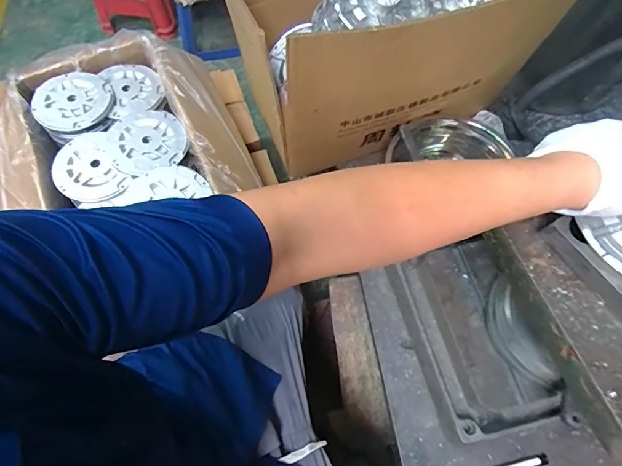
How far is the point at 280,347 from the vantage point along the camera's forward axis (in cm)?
64.8

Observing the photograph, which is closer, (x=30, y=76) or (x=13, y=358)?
(x=13, y=358)

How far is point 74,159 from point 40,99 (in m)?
0.147

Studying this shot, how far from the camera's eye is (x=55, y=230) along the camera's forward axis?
21.5 cm

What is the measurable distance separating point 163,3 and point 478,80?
5.083 ft

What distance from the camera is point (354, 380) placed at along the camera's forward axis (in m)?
0.993

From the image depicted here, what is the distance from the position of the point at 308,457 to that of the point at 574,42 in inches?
32.97

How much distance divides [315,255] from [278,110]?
1.340 ft

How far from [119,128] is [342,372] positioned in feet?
2.439

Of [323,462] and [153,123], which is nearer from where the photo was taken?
[323,462]

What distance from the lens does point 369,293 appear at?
679 millimetres

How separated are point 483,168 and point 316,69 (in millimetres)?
318

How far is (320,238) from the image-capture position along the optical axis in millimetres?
292

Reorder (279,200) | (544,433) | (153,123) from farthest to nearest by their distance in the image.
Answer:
(153,123) > (544,433) > (279,200)

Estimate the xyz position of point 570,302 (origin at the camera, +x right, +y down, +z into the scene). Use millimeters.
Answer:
(224, 61, 364)

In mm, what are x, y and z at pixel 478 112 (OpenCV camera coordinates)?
(331, -241, 819)

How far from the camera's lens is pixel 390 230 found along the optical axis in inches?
11.78

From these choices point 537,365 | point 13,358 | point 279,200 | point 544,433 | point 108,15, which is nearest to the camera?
point 13,358

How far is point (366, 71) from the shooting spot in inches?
22.95

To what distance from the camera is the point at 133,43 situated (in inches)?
28.73

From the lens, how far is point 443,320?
1.942 ft

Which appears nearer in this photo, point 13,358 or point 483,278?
point 13,358

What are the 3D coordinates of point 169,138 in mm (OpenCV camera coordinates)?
(-248, -166, 673)
